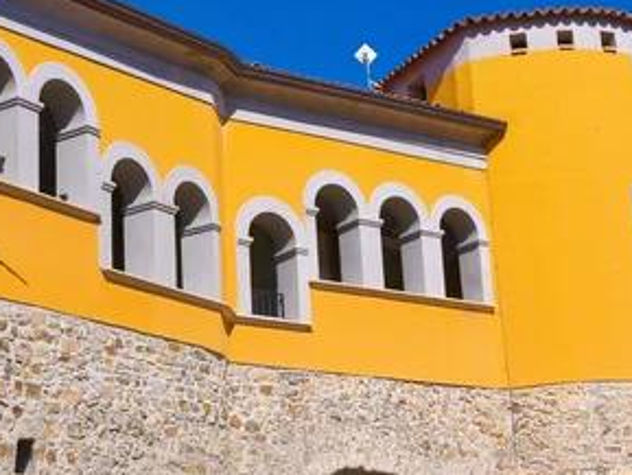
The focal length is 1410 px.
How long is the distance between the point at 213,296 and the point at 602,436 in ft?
21.6

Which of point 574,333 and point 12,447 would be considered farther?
point 574,333

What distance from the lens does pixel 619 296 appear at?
73.0ft

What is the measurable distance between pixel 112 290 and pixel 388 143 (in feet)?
22.1

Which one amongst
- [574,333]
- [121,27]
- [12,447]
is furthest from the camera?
[574,333]

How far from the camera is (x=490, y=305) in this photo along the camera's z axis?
74.3 ft

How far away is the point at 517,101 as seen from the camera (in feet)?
76.7

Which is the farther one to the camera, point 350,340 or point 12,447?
point 350,340

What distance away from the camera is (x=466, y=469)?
21.4 metres

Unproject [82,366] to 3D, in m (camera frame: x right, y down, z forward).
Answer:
(-2.75, 1.52, 16.49)

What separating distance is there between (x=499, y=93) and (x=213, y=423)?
328 inches

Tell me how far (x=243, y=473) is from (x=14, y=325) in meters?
4.40

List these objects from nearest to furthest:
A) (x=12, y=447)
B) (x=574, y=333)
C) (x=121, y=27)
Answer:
1. (x=12, y=447)
2. (x=121, y=27)
3. (x=574, y=333)

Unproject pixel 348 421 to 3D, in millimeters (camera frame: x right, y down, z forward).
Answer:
(468, 2630, 20239)

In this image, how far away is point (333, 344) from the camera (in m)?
20.4

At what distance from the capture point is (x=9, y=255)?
52.4ft

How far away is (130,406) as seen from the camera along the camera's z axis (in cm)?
1696

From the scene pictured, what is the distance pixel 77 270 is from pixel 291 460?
4.49 metres

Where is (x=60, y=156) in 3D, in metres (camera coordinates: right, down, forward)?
(-3.24, -1.03, 17.78)

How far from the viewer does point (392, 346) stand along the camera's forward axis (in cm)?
2116

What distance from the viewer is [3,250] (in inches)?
627

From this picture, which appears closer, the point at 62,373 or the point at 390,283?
the point at 62,373

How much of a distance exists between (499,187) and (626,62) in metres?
2.96
